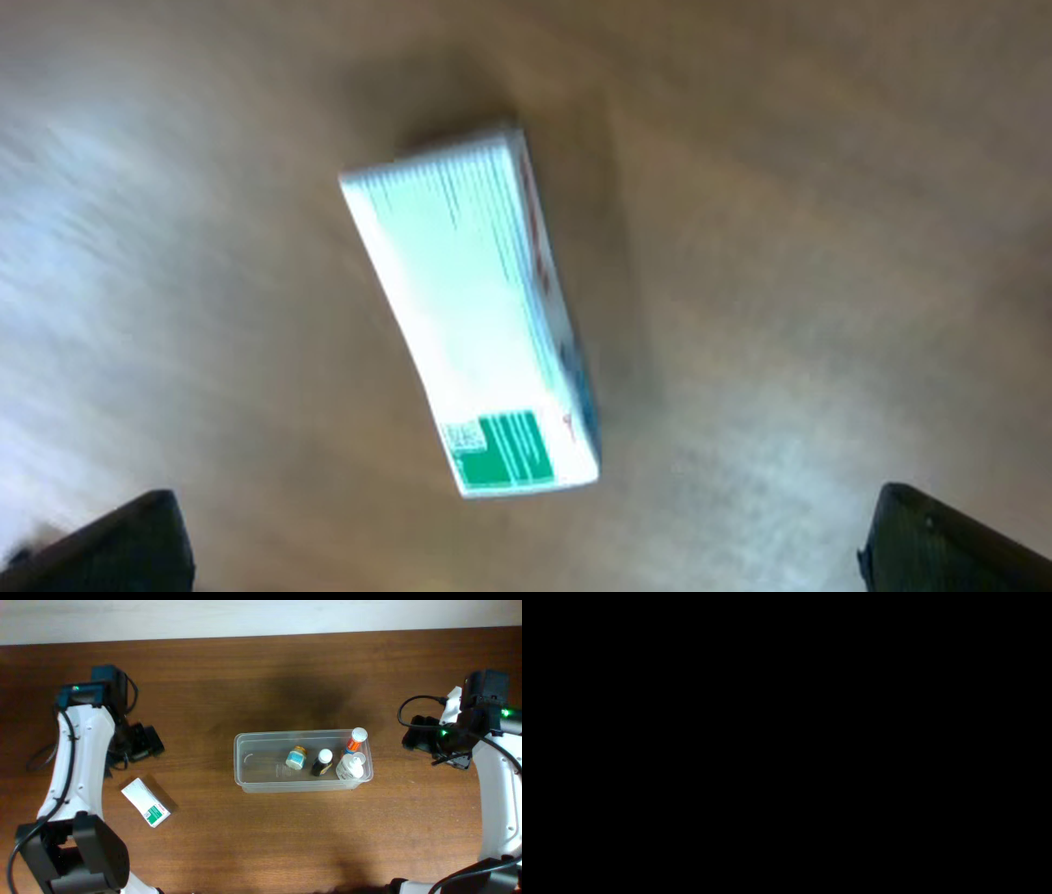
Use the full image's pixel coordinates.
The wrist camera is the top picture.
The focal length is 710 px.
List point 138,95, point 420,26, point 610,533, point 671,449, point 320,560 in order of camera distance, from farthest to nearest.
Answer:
point 320,560
point 610,533
point 671,449
point 138,95
point 420,26

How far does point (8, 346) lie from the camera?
0.933 feet

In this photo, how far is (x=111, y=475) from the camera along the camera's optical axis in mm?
309

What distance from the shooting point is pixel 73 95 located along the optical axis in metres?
0.234

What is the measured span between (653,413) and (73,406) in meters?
0.238

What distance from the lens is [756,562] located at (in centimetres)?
28.5

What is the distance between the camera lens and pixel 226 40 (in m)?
0.219

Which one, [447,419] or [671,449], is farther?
[671,449]

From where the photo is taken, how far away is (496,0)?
204mm

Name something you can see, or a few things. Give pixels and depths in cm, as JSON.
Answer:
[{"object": "box", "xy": [479, 330], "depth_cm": 21.7}]

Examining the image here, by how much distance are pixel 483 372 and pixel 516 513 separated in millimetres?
93

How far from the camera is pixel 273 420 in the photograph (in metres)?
0.284

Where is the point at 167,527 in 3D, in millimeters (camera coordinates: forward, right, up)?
(92, -46, -30)

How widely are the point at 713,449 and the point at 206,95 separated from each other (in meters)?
0.216

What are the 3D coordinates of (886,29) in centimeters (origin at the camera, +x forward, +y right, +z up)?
(19.4, 10.2, 7.5)

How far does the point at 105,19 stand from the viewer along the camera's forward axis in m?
0.221

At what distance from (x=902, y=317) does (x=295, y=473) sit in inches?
9.45
